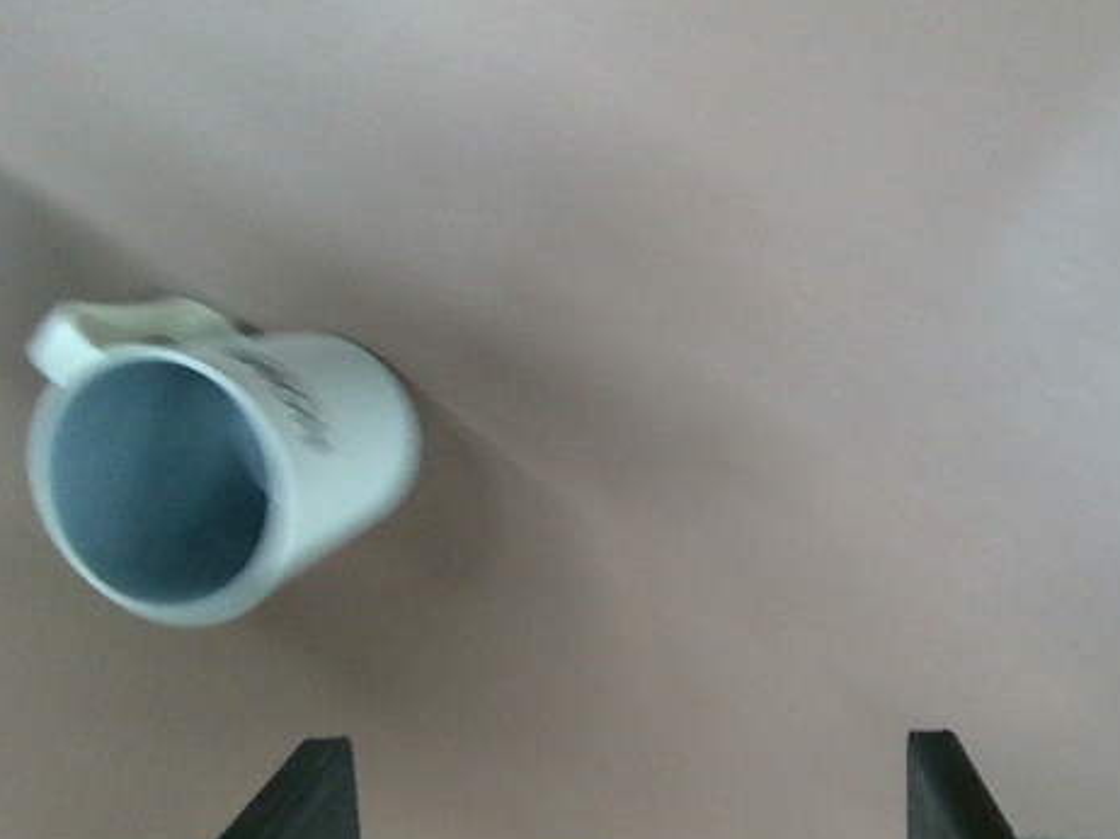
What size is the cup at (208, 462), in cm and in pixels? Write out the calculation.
Physical size ≈ 12.1 cm
Edges: (30, 459), (415, 467)
Apparent size = √((415 − 30)² + (467 − 459)²) = 385 px
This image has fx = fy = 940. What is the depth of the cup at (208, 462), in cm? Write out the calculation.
Depth = focal length × physical size / apparent size = 940 × 12.1 / 385 = 29.5 cm
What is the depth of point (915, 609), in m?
0.342
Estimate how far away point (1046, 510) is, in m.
0.331
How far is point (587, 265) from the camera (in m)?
0.338
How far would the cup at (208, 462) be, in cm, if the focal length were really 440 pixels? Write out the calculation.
Depth = focal length × physical size / apparent size = 440 × 12.1 / 385 = 13.8 cm
